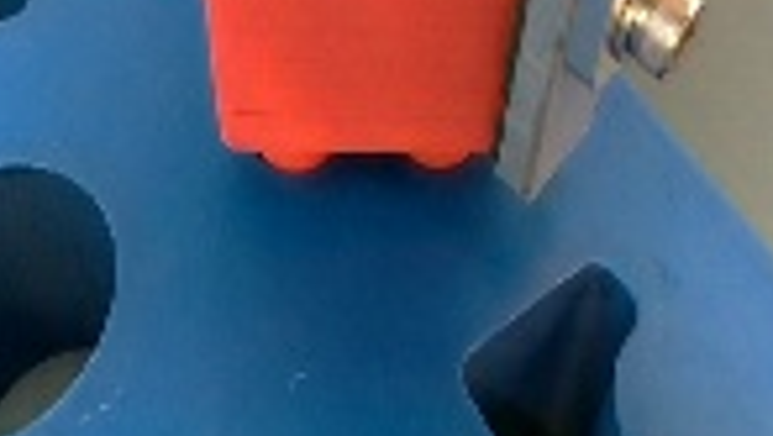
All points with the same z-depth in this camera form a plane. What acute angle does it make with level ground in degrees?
37°
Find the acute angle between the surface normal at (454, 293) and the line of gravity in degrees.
2°
